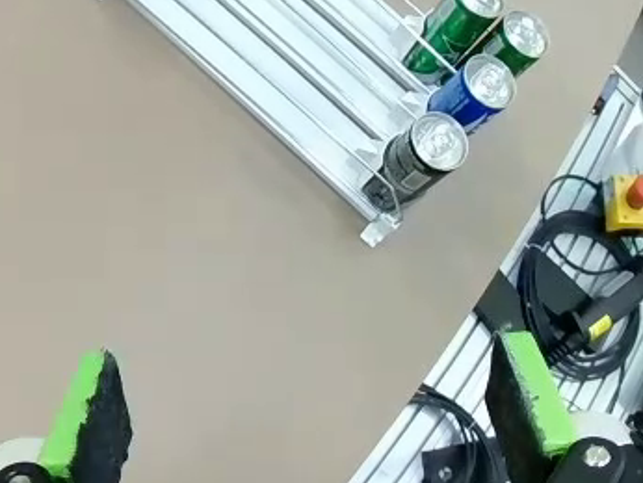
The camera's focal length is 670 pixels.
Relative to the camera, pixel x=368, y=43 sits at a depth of 68.8 centimeters.
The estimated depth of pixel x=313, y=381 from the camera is 58.5 centimeters.
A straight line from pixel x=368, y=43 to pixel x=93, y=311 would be 39.0 centimeters long.
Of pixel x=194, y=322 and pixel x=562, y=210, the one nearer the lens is pixel x=194, y=322.
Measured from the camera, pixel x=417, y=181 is 56.2 centimeters away.
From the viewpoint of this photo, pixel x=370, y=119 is 66.3 centimeters away.
